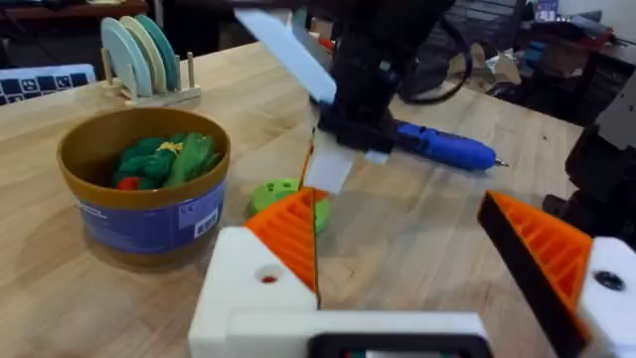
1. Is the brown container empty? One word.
No
2. farther from camera: the plate rack seen at column 159, row 99 or the surface at column 352, row 14? Reply in plain English.
The plate rack seen at column 159, row 99 is more distant.
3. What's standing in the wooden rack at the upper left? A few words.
Toy plates
4. Let me know the depth of the bucket seen at column 144, row 215. A rough figure will do. Reply in plain English.
I'd estimate 28 cm.
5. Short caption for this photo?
Robot grippers over a wooden table
6. Would you say the surface at column 539, row 40 or the surface at column 232, row 156 is farther from the camera? Reply in plain English.
I'd go with the surface at column 539, row 40.
